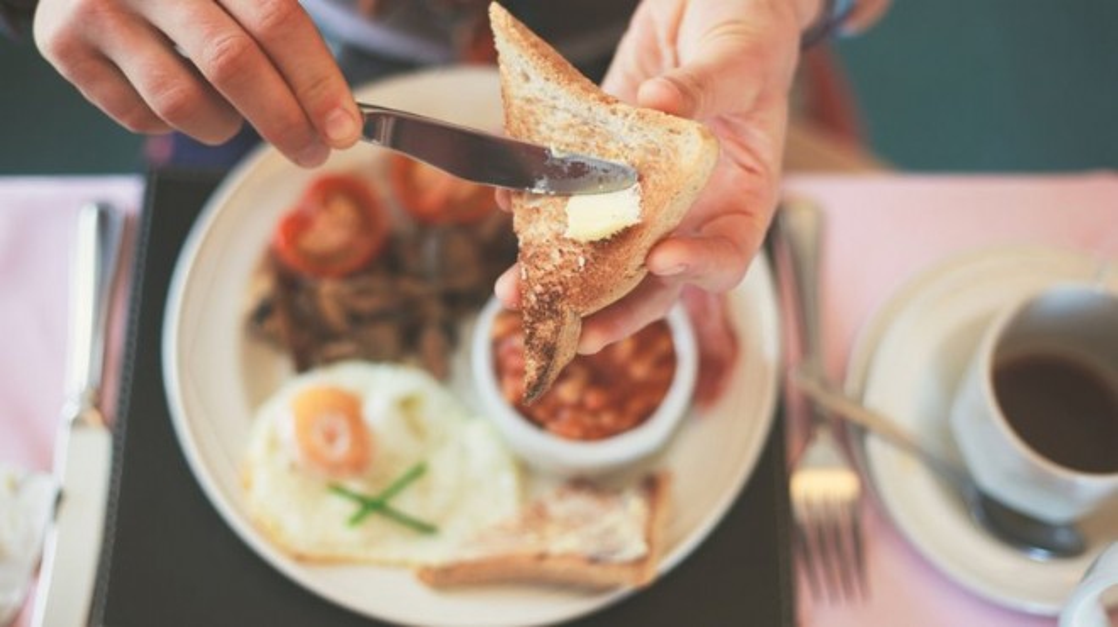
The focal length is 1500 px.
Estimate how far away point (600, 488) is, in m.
0.66
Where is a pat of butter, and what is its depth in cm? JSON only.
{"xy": [602, 214], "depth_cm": 54.3}
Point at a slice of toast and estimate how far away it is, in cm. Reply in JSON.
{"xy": [570, 541], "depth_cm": 63.5}
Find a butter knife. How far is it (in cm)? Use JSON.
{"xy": [493, 155], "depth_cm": 54.7}
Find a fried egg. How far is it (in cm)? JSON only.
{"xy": [366, 460], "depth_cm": 66.6}
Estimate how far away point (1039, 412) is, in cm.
61.6
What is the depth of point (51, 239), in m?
0.69
